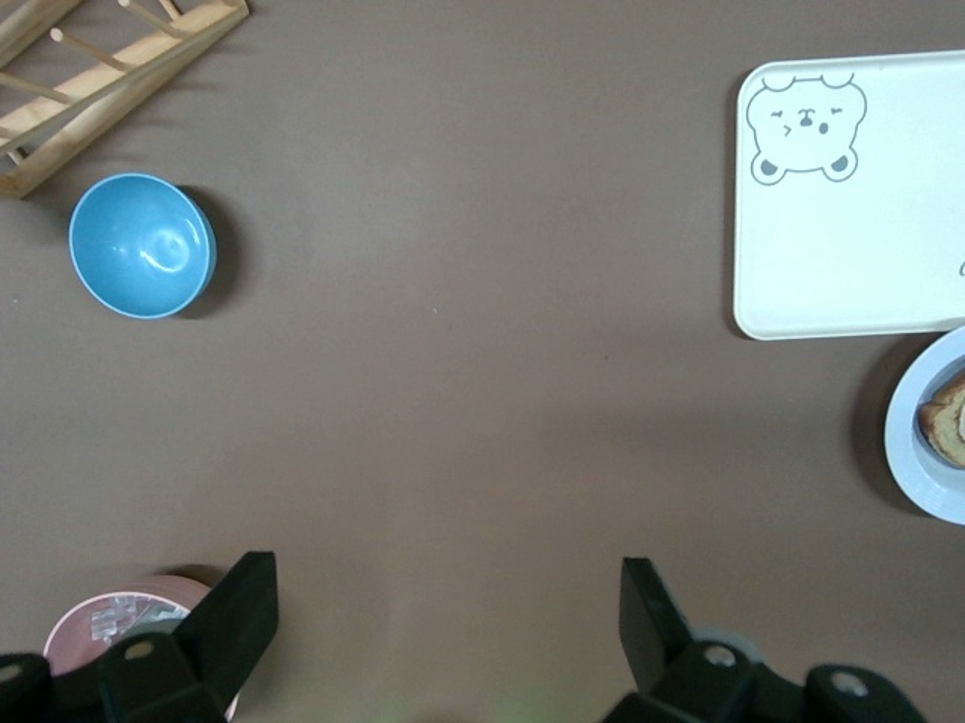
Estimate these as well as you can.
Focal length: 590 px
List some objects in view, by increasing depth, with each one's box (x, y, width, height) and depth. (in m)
wooden dish rack: [0, 0, 249, 199], 0.571 m
white tray: [734, 51, 231, 288], 0.575 m
blue bowl: [69, 173, 147, 146], 0.585 m
white plate: [885, 328, 80, 196], 0.603 m
pink bowl: [44, 575, 166, 100], 0.615 m

